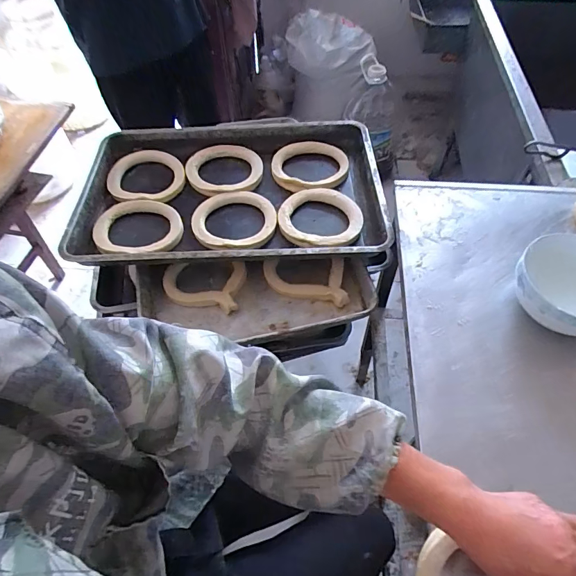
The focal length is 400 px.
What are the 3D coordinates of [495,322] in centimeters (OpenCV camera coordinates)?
(30.1, 5.0, 58.5)

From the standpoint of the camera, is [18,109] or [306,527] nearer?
[306,527]

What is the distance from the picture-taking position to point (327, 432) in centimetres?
36.6

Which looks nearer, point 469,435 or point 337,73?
point 469,435

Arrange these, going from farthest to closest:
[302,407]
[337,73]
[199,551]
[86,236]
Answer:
[337,73], [86,236], [199,551], [302,407]

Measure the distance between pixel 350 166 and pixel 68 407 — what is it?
0.839 m

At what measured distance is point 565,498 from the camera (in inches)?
17.38

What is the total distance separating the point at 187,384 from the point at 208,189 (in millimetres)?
664

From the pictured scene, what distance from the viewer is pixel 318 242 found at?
0.760 meters

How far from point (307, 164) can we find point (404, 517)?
786 mm

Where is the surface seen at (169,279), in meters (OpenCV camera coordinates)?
(-0.233, -0.017, 0.797)

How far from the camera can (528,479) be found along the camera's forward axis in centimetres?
45.2

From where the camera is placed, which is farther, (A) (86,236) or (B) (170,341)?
(A) (86,236)

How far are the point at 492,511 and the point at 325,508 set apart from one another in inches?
5.82

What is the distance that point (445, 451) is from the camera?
0.471m

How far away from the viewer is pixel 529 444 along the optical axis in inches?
18.74

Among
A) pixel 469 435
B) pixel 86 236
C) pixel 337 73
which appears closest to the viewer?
pixel 469 435

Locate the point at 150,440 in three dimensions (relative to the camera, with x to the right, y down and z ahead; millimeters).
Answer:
(-114, 126, 335)

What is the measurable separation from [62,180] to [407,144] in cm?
215.4

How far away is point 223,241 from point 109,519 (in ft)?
1.778

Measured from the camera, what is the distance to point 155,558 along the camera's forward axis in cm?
41.8

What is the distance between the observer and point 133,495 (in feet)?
1.246

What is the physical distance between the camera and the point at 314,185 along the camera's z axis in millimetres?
892
